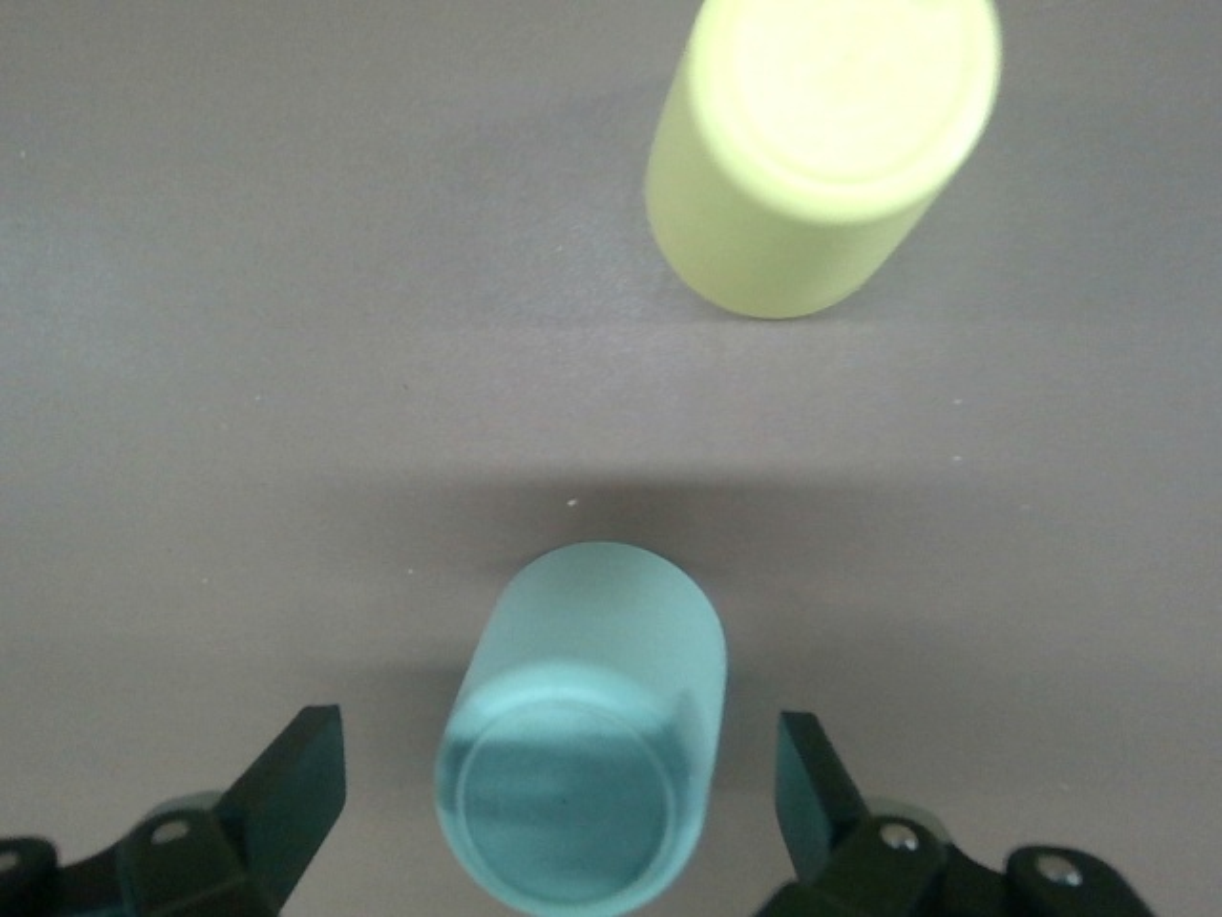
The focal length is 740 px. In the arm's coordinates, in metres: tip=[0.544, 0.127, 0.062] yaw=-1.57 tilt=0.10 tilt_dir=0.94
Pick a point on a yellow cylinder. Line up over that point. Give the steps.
Yellow cylinder: at (821, 119)
Going straight down, the gripper lands at: (567, 730)
Gap right in the picture ≈ 0.051 m
Gap up in the picture ≈ 0.123 m
Picture right, in the arm's axes = (cos(yaw), sin(yaw)) = (cos(-1.57), sin(-1.57)) = (0.001, -1.000)
Picture up, in the arm's axes = (-sin(yaw), cos(yaw)) = (1.000, 0.001)
Move = gap right × picture right + gap up × picture up = 0.051 × (0.001, -1.000) + 0.123 × (1.000, 0.001) = (0.123, -0.051) m
Target = tip + move = (0.544, 0.127) + (0.123, -0.051) = (0.667, 0.076) m
Length of the move = √(0.123² + (-0.051)²) = 0.133 m
Lined up already (within 0.02 m)? 0.133 ≥ 0.02, so no
